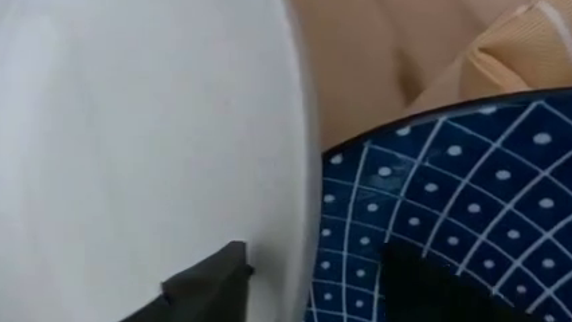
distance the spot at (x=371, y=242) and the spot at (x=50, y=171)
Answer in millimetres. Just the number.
134
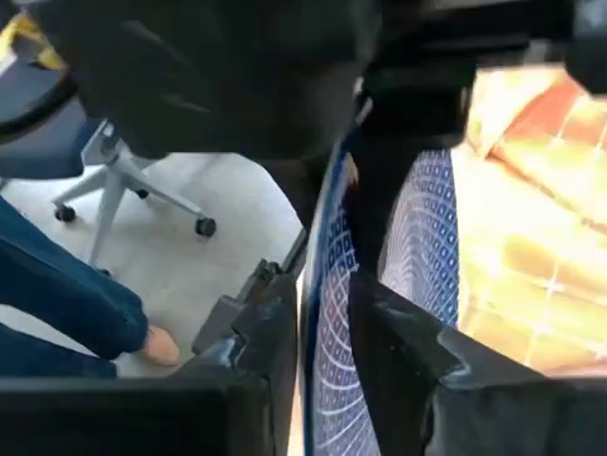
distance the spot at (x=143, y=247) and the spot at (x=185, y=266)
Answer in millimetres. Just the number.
190
